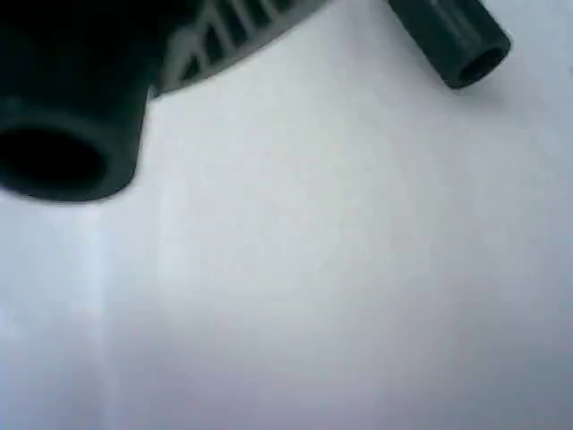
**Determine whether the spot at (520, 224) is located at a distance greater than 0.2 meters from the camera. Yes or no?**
no

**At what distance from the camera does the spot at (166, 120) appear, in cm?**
8

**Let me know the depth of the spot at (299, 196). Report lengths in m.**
0.08

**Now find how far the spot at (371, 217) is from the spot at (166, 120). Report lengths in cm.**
5

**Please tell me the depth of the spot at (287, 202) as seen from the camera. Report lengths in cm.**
8

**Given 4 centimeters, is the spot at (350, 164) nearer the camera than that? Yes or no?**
no

